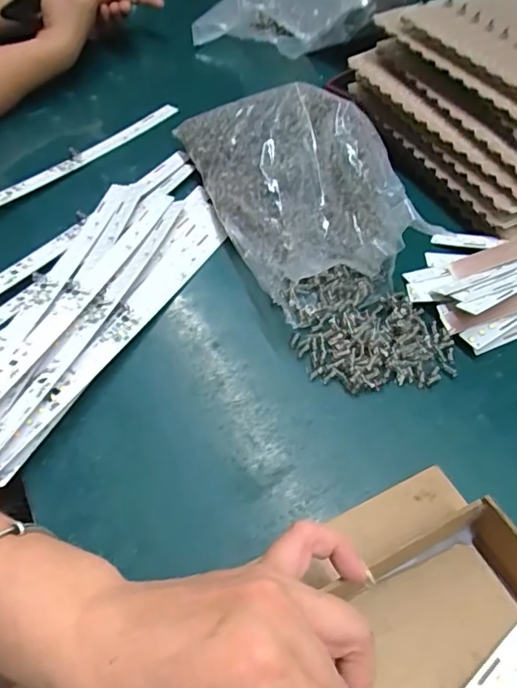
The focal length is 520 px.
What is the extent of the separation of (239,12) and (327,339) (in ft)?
1.71

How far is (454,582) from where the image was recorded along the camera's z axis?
27.2 cm

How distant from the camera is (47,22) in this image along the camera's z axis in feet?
1.95

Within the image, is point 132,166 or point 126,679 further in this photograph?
point 132,166

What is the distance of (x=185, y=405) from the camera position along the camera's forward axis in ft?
1.14

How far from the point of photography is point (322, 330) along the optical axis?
37.8cm

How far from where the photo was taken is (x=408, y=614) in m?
0.26

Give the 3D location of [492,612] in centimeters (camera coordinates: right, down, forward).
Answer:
(11.9, 13.6, 26.3)

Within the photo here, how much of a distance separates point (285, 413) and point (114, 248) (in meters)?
0.20

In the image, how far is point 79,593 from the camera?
21.6 centimetres

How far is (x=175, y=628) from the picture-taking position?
19.0cm

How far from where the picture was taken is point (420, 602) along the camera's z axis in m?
0.27

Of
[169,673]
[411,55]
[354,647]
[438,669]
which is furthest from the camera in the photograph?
[411,55]

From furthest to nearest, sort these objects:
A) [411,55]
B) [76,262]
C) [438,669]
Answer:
[411,55] > [76,262] > [438,669]

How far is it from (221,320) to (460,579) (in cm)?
22.9

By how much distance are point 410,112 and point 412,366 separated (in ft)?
0.83

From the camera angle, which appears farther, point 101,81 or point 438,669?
point 101,81

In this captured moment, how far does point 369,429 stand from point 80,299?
0.23 m

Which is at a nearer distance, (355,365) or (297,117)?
(355,365)

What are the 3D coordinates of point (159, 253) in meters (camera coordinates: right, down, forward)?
(-0.081, -0.075, 0.426)

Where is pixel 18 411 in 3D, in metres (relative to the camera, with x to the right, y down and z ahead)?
(-0.142, 0.040, 0.308)

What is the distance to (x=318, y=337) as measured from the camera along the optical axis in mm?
375

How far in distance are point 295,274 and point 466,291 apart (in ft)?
0.41
